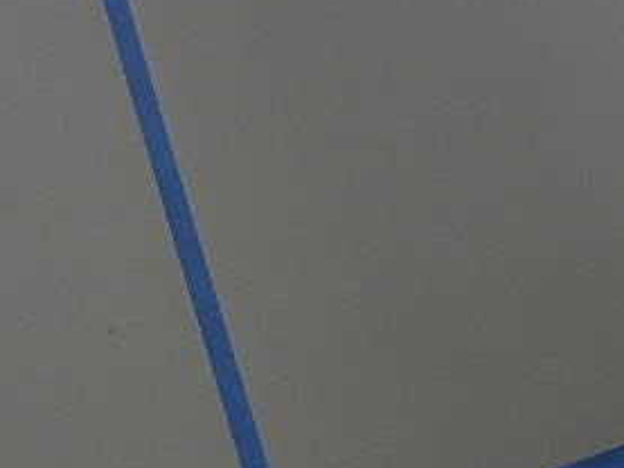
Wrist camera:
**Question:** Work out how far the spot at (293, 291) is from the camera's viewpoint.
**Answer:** ~42.3 cm

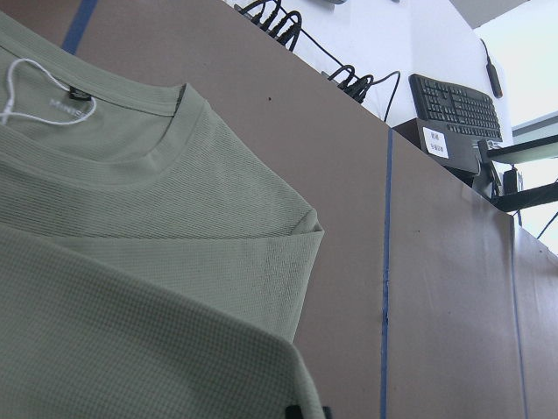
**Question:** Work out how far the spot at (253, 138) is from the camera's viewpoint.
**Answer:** ~40.6 cm

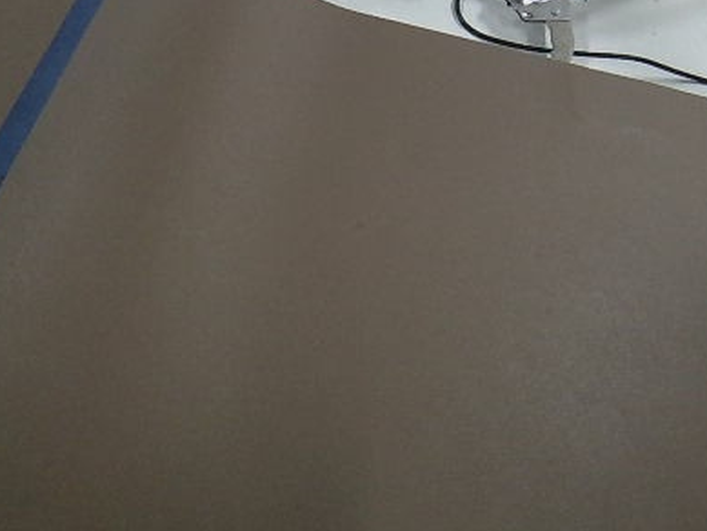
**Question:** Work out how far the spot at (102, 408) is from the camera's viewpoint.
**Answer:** ~23.6 cm

